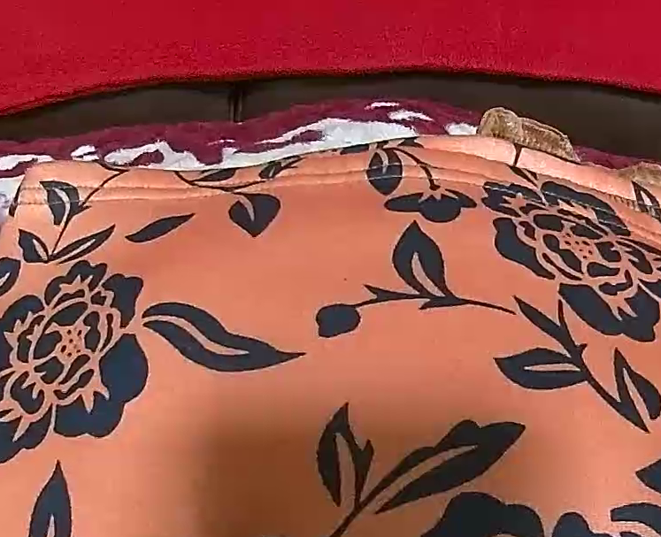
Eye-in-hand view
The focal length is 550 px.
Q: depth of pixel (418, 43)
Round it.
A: approx. 15 inches
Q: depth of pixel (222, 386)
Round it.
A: approx. 5 inches
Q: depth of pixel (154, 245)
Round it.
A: approx. 7 inches
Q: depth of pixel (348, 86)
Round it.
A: approx. 15 inches
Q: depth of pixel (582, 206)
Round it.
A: approx. 8 inches
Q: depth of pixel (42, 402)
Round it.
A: approx. 6 inches
